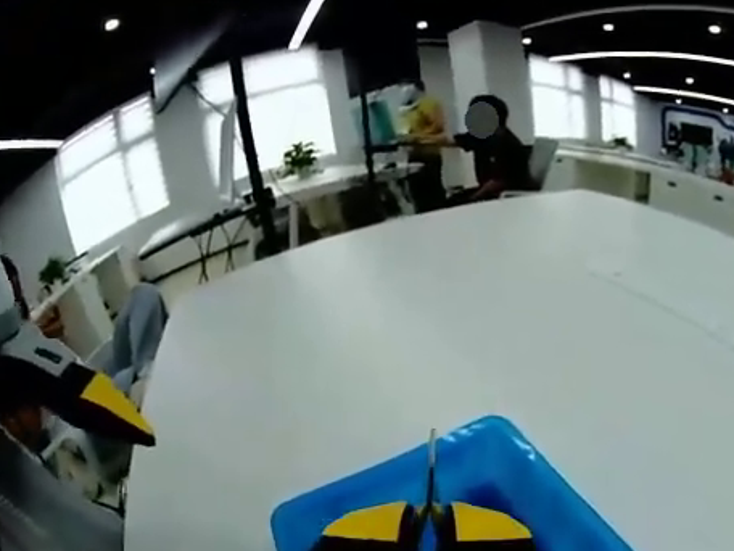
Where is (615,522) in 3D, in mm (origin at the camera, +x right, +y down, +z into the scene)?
(132, 130, 110)

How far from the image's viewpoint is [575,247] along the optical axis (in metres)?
0.475

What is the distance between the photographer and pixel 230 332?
16.18 inches

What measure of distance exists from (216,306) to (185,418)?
25.2cm

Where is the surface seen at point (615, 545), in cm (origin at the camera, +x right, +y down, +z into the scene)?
(8.8, 9.6, 6.9)

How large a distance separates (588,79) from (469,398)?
606.3 cm

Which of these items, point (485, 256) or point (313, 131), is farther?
point (313, 131)

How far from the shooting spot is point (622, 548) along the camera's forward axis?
66 millimetres

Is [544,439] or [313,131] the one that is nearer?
[544,439]

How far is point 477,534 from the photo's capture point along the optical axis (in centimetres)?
6.5

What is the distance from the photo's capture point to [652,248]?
17.15 inches

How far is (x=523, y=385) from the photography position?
0.230 m

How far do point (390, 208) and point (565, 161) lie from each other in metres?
1.504

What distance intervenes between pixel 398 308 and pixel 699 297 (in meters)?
0.400

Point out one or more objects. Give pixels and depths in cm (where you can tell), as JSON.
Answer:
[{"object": "tweezers", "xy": [430, 468]}, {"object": "container", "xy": [565, 537], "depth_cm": 9.4}]

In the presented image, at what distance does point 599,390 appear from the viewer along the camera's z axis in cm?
20.4

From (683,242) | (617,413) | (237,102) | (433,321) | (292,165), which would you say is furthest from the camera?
(292,165)

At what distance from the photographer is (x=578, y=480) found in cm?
14.4
